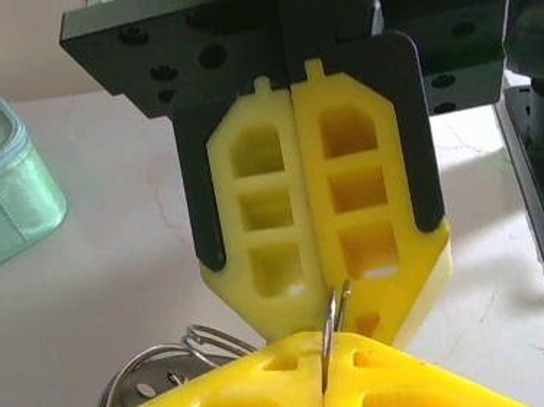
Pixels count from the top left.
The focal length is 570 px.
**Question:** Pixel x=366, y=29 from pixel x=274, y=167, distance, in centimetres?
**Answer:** 3.4 cm

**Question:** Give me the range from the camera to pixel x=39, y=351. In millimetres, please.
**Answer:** Close to 418 mm.

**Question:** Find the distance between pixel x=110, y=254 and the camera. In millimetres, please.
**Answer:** Its depth is about 482 mm.

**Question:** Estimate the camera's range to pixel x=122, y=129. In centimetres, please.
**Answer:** 64.0 cm, roughly.

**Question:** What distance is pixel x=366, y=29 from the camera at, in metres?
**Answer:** That's 0.109 m.

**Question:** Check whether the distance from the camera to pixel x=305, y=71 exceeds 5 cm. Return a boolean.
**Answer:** true

